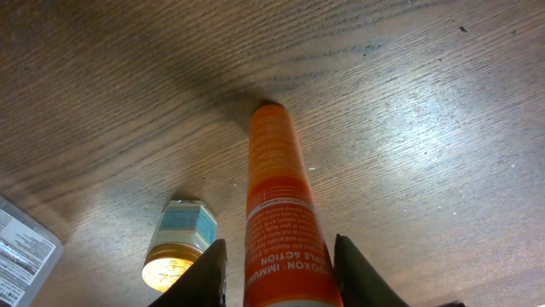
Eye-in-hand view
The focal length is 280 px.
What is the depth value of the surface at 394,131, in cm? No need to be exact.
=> 18 cm or so.
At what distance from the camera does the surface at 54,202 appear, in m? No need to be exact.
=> That's 0.20 m.
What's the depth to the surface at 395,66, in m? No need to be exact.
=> About 0.16 m.
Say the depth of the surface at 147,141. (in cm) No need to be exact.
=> I'd estimate 18 cm.
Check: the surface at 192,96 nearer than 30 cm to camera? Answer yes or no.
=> yes
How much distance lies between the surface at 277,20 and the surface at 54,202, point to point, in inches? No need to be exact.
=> The distance is about 8 in.
